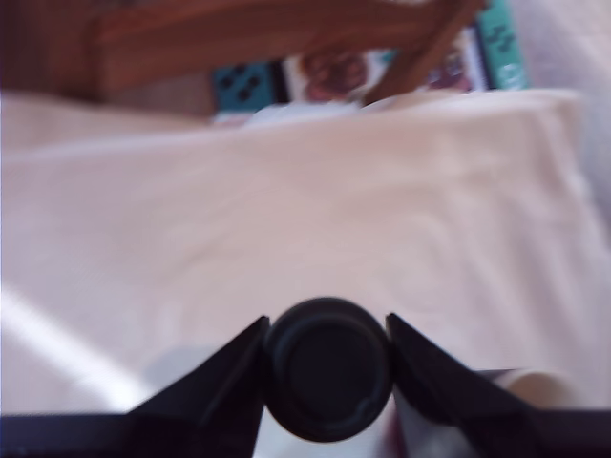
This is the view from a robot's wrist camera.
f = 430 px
> What is the distance between the camera and the grey coffee capsule seen at 326,368?
[1] 2.6 inches
[2] 1.7 inches
[3] 4.1 inches
[4] 6.3 inches
[3] 4.1 inches
> If I'm looking through this camera, how far away is the desk seen at 287,219?
[1] 11.3 inches
[2] 18.9 inches
[3] 31.6 inches
[1] 11.3 inches
> How far back from the lens is pixel 313,236?
[1] 5.5 inches
[2] 11.4 inches
[3] 7.9 inches
[4] 16.3 inches
[2] 11.4 inches
